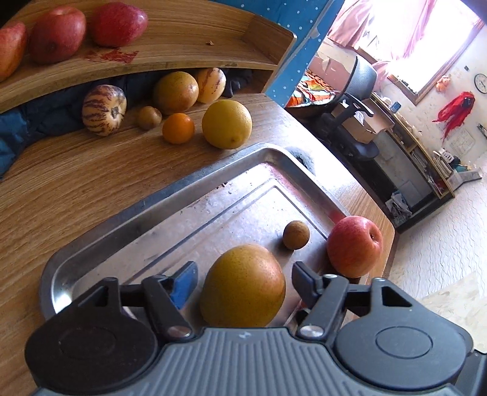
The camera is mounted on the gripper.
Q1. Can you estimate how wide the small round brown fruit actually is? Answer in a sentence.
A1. A gripper closing on the small round brown fruit needs an opening of about 2.7 cm.

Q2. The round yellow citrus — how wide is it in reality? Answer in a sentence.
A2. The estimated width of the round yellow citrus is 5.6 cm.

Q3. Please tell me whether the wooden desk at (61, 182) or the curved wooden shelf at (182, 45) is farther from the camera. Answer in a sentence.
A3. Between the wooden desk and the curved wooden shelf, the more distant from the lens is the curved wooden shelf.

